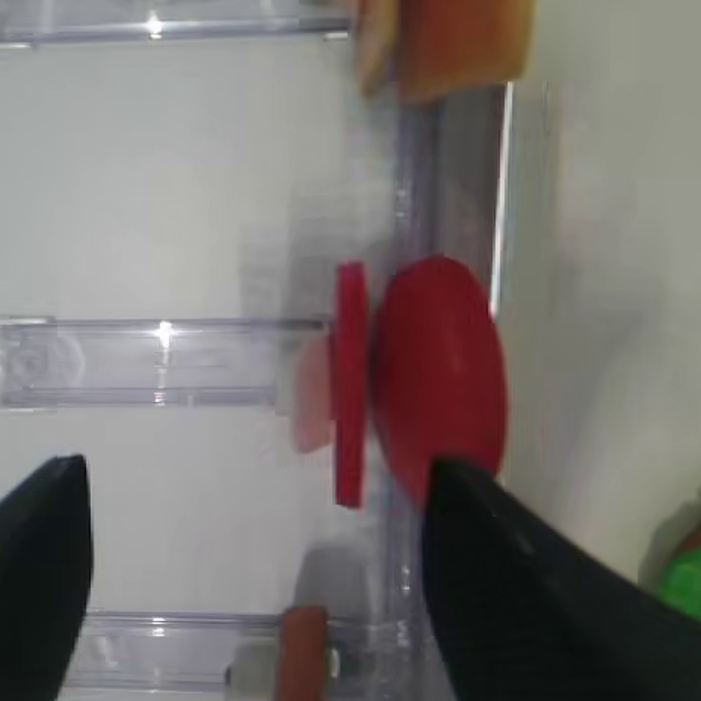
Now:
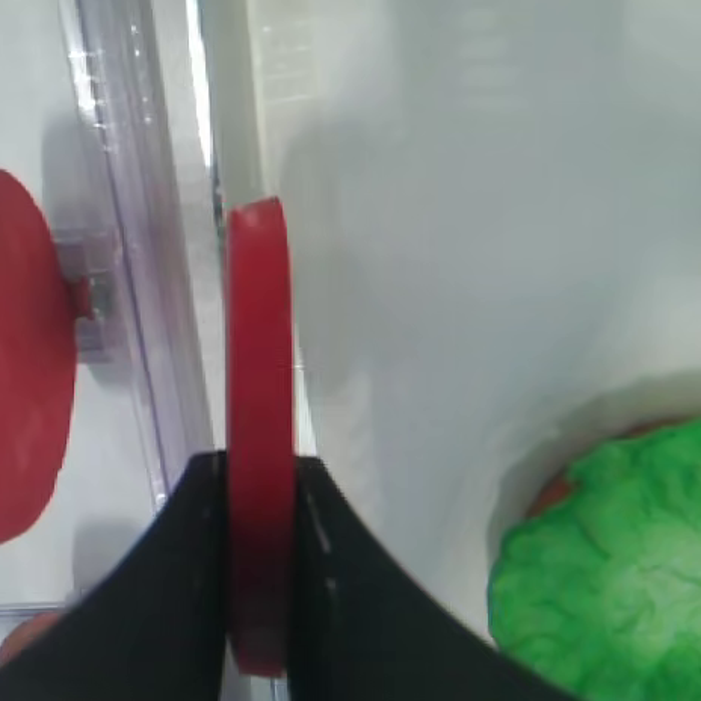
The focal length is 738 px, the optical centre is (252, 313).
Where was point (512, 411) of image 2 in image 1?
[673, 475]
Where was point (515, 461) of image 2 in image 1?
[672, 516]
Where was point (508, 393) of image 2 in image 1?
[670, 460]
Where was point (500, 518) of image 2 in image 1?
[657, 564]
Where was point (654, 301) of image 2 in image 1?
out of view
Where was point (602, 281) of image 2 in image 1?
out of view
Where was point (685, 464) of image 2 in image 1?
out of view
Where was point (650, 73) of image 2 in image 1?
out of view
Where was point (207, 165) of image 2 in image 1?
hidden
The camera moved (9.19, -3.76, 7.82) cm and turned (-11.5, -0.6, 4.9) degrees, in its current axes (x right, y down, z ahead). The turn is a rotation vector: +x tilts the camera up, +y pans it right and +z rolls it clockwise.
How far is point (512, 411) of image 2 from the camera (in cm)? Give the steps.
Same point in image 1: (673, 475)
Lens distortion: small
Without the rotation = (673, 475) rotated by (11.5, 0.6, -4.9) degrees = (681, 289)
Parallax in x = 681 - 512 = 169 px
Pixels from centre = 681 - 252 = 429 px
Depth = (focal length × move right - pixels from centre × move ahead) / parallax = (738 × 9.19 - 429 × 7.82) / 169 = (6782.22 - 3354.78) / 169 = 3427.44 / 169 = 20.3 cm
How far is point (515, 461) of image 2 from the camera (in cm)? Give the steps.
Same point in image 1: (672, 516)
Lens distortion: small
Without the rotation = (672, 516) rotated by (11.5, 0.6, -4.9) degrees = (679, 328)
Parallax in x = 679 - 515 = 164 px
Pixels from centre = 679 - 252 = 427 px
Depth = (focal length × move right - pixels from centre × move ahead) / parallax = (738 × 9.19 - 427 × 7.82) / 164 = (6782.22 - 3339.14) / 164 = 3443.08 / 164 = 21.0 cm
